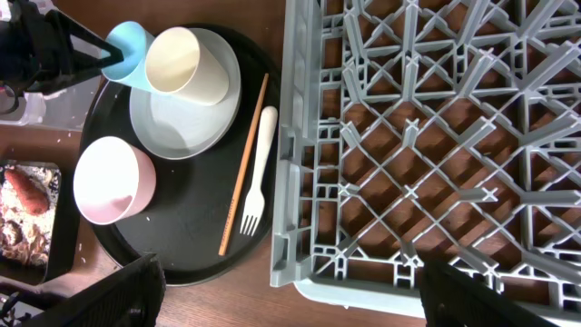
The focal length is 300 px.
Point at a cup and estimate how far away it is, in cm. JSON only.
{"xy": [170, 59], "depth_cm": 36.3}
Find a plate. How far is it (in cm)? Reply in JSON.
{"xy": [180, 126], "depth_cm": 42.4}
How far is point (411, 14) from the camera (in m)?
0.272
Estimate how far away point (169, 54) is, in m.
0.358
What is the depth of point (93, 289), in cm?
6.8
